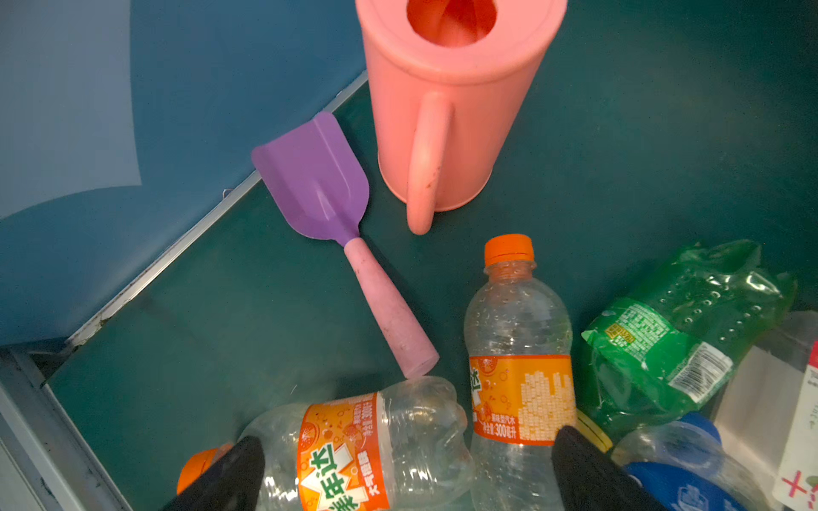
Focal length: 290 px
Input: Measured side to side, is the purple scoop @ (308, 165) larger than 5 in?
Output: No.
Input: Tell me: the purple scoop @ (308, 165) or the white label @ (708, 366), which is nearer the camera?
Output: white label
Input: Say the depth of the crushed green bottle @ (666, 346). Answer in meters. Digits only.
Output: 0.175
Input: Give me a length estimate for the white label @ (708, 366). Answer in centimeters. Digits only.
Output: 3.0
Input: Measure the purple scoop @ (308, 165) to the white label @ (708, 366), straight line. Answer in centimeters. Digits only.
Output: 28.8
